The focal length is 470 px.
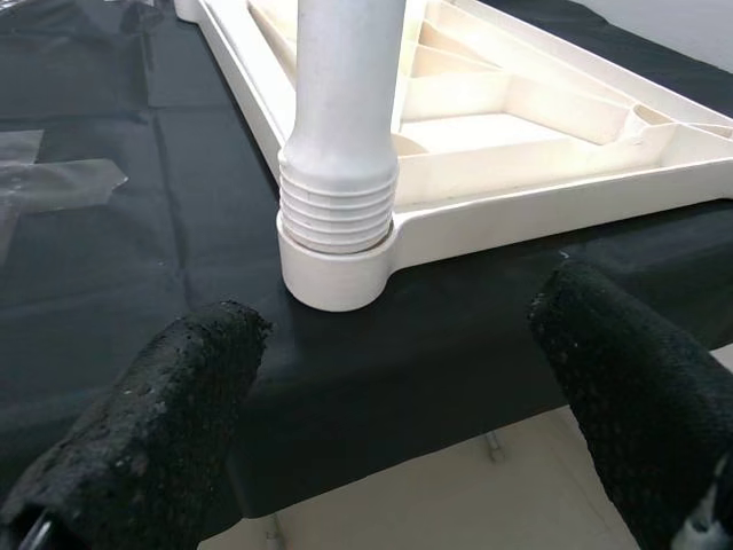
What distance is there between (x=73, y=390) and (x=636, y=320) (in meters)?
0.187

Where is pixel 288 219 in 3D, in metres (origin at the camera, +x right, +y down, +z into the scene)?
(-0.036, -0.023, 0.197)

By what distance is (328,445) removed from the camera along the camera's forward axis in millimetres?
226

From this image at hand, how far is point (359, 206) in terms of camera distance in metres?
0.181

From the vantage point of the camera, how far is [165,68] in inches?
16.08

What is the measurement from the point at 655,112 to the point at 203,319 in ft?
1.270

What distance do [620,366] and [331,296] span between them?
0.147 meters

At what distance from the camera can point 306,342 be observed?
207 mm

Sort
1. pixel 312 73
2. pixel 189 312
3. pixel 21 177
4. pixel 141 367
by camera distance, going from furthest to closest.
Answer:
pixel 21 177, pixel 189 312, pixel 312 73, pixel 141 367

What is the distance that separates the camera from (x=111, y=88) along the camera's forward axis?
0.369 meters

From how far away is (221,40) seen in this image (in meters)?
0.388

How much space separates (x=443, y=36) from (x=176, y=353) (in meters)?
0.481

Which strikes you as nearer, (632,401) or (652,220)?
(632,401)

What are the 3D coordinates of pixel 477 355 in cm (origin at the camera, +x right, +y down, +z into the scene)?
(5.0, 4.0, 23.2)

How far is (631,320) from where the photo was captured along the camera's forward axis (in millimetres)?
76

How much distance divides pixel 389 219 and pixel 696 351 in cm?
14.4

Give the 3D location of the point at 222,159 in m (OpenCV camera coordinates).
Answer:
(-0.100, -0.076, 0.309)

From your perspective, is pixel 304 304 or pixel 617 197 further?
pixel 617 197

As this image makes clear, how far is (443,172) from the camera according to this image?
273 millimetres

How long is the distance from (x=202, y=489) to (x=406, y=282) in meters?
0.171

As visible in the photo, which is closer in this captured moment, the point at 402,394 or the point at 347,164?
the point at 347,164

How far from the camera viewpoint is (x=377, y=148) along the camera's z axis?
17.4cm

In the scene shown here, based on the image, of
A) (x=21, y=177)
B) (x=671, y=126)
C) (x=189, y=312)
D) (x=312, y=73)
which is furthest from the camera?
(x=671, y=126)
